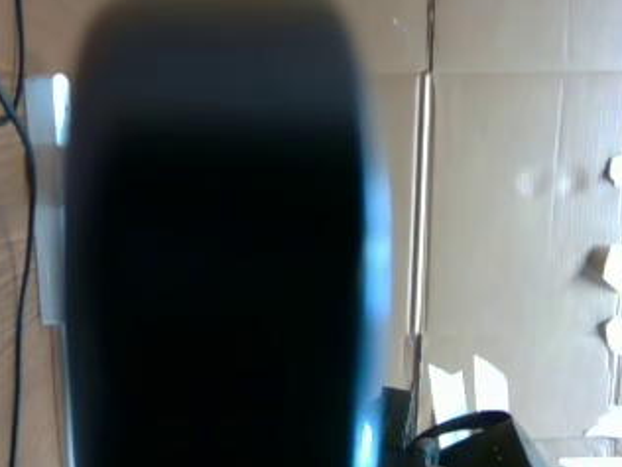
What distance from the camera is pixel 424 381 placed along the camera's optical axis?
3.377 ft

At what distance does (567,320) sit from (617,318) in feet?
0.257

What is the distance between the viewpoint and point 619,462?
110.7 centimetres

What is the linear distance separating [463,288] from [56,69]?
68.7 centimetres

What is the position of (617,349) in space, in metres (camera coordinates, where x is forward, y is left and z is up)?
(1.073, -0.475, -0.183)

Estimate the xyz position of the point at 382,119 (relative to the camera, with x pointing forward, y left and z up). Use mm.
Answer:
(954, -100, 165)

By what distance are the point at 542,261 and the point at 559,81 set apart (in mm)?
265

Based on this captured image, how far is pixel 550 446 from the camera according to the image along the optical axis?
3.552 ft

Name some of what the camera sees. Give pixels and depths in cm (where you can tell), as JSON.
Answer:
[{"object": "phone", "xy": [221, 265]}, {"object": "socket", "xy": [48, 186], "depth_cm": 49.0}]

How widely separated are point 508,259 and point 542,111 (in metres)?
0.222

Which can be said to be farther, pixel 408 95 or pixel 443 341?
pixel 443 341

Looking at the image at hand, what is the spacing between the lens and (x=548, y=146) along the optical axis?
998 millimetres

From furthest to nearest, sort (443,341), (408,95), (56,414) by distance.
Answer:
(443,341) > (408,95) > (56,414)

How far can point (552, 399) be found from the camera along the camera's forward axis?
3.511 ft

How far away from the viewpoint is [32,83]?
47.6 centimetres

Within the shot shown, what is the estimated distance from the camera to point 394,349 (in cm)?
101.3

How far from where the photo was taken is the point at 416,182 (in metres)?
0.977
